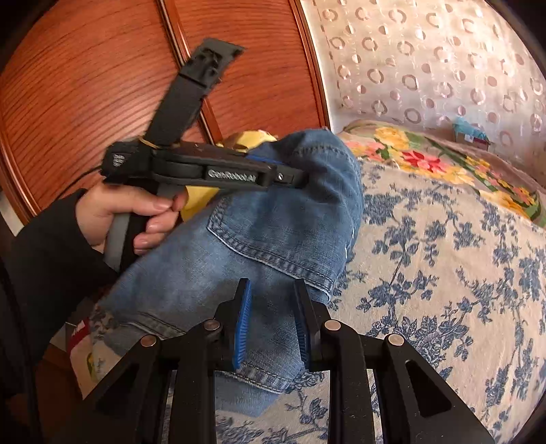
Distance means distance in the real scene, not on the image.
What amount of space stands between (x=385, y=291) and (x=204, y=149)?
0.599 ft

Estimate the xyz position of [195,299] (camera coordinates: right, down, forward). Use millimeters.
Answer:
(-47, 40, 122)

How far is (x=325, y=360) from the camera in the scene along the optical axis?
66mm

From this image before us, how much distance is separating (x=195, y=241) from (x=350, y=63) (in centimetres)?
212.5

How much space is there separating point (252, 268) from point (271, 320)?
0.116 ft

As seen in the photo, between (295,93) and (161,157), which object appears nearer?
(161,157)

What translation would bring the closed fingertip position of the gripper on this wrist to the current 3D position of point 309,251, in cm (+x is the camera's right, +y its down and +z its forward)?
(2.3, -2.5, 0.5)

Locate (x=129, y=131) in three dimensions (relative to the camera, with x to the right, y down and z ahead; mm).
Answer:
(-439, -316, 497)

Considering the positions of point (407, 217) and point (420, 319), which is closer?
point (420, 319)

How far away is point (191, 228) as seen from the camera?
0.469 feet

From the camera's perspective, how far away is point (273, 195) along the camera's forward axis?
163 millimetres

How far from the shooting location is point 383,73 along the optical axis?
4.085ft

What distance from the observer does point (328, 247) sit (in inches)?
5.29

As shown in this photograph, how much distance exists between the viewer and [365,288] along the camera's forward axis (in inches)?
6.56

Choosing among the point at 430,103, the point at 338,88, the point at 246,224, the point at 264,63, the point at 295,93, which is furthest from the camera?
the point at 338,88

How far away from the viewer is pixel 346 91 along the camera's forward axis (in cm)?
162.6

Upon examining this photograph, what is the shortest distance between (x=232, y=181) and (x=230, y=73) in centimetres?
76.1

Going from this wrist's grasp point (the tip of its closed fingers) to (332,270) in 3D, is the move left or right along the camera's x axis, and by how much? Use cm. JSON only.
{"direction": "right", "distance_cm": 3.8}

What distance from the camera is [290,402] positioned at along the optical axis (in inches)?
4.47

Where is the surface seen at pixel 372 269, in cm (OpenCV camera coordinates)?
(9.2, 3.3, 17.7)

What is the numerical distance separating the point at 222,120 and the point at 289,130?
1.232ft

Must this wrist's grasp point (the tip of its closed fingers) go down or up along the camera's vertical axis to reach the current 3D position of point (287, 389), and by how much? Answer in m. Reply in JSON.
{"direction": "down", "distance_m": 0.074}

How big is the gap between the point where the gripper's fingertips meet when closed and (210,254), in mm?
47

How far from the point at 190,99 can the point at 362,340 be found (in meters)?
0.17

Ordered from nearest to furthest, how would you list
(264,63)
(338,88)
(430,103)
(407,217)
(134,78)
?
(407,217) < (134,78) < (264,63) < (430,103) < (338,88)

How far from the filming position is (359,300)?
0.525 ft
